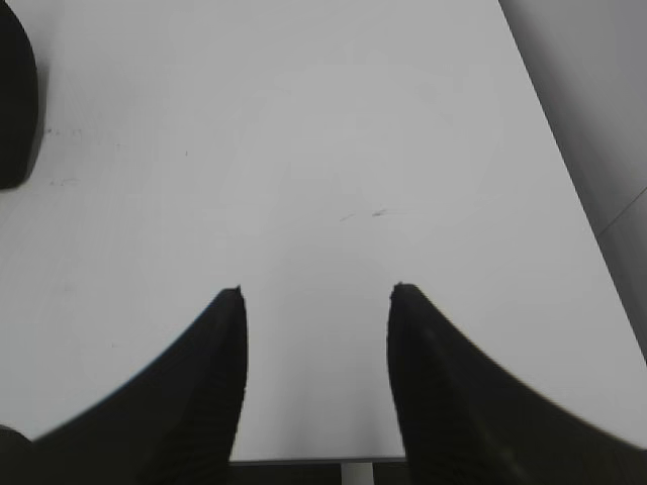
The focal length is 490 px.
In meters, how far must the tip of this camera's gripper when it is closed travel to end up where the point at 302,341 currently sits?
0.199

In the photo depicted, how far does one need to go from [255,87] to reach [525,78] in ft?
0.797

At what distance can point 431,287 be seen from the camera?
13.15 inches

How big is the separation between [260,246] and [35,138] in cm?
20.7

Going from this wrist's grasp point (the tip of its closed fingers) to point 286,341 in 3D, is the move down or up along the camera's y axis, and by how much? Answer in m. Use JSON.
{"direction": "down", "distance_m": 0.048}

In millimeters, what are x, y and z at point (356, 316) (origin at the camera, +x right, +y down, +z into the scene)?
(20, 60, 323)

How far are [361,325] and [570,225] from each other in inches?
6.86

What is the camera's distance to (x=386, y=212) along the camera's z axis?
366mm

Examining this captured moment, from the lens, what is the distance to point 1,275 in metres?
0.335

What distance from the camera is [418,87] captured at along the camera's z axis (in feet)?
1.445

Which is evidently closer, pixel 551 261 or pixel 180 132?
pixel 551 261

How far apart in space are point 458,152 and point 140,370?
281 millimetres

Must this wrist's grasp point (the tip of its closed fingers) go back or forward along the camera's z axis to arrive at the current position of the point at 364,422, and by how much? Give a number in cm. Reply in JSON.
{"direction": "forward", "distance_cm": 16.8}

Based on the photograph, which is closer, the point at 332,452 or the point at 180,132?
the point at 332,452

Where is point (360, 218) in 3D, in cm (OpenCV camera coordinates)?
(2.5, -0.4, 36.3)

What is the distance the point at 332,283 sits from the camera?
1.099 ft

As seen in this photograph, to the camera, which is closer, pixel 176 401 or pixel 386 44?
pixel 176 401

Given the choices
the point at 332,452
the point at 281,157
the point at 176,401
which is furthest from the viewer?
the point at 281,157

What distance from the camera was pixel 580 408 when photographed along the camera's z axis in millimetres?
294

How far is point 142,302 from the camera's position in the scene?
327mm

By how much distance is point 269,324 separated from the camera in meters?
0.318

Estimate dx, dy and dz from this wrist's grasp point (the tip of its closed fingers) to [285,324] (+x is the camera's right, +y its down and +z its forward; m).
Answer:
(-0.025, 0.039, 0.197)

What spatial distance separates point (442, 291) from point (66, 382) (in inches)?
9.48

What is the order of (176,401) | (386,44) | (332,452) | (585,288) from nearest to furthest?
1. (176,401)
2. (332,452)
3. (585,288)
4. (386,44)

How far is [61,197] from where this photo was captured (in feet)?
1.212

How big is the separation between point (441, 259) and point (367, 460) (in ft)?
0.454

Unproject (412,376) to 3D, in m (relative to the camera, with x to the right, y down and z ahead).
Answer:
(0.017, 0.030, 0.099)
